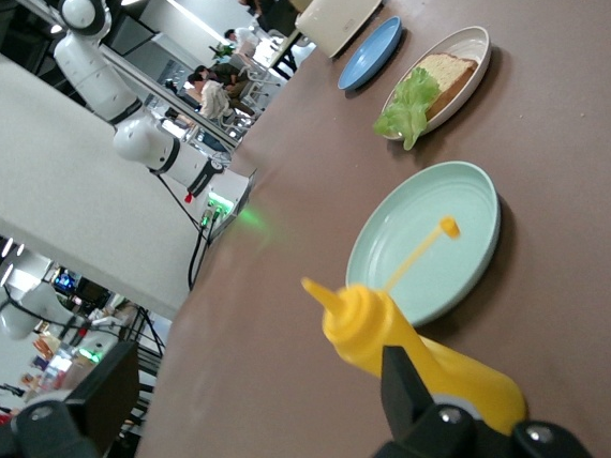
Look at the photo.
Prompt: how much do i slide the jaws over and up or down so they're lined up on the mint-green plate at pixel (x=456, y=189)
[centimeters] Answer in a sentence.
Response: Translate 19.3 centimetres to the right and 4.0 centimetres up.

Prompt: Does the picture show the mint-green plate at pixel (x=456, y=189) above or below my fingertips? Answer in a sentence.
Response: In the picture, the mint-green plate at pixel (x=456, y=189) is above the fingertips.

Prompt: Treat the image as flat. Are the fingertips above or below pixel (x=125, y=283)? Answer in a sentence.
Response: The fingertips appear below pixel (x=125, y=283) in the image.

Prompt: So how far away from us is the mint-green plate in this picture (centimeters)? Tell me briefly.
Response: About 45.1 centimetres.

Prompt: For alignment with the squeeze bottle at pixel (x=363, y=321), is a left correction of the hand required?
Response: No.

